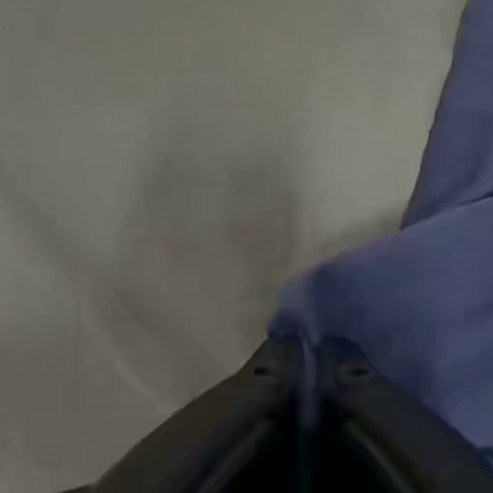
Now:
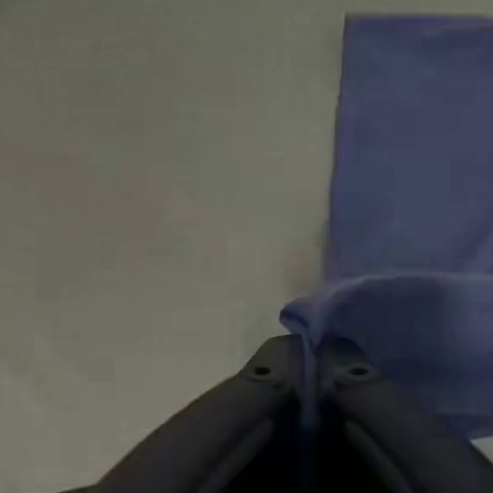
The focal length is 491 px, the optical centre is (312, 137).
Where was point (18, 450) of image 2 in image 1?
out of view
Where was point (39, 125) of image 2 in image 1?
out of view
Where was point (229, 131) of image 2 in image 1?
out of view
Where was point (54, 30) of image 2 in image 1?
out of view
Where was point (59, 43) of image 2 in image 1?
out of view
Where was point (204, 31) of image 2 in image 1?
out of view
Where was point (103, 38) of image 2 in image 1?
out of view
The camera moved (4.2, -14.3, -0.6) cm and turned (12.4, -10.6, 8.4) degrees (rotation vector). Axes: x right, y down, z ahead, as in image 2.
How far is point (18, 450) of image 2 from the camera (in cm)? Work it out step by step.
Match in image 1: out of view, so can't triangulate
Depth ≈ 18.4 cm
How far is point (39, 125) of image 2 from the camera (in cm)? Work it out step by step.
Match in image 1: out of view, so can't triangulate
Depth ≈ 38.5 cm
